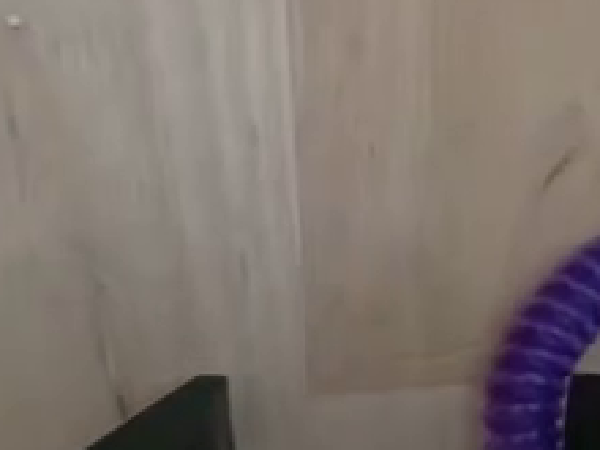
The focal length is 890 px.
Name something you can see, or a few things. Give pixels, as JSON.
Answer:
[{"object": "purple ring", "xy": [530, 372]}]

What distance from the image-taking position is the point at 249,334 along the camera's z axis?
4.25 inches

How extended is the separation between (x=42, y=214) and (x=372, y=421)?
47 mm

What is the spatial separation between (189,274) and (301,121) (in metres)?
0.023

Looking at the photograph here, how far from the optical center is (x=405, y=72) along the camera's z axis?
0.373ft

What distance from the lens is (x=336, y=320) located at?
110 millimetres

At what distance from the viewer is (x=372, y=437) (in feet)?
0.361

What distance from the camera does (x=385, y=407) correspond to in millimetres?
111

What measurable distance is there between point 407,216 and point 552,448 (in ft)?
0.110

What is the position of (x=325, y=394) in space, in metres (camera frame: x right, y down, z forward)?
(0.003, 0.021, 0.109)

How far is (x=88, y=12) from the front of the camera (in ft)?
0.350

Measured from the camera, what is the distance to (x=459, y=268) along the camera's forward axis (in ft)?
0.372

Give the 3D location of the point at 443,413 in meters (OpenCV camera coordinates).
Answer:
(0.018, 0.024, 0.112)

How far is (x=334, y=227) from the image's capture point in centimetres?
11.1

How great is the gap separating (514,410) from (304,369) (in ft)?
0.086
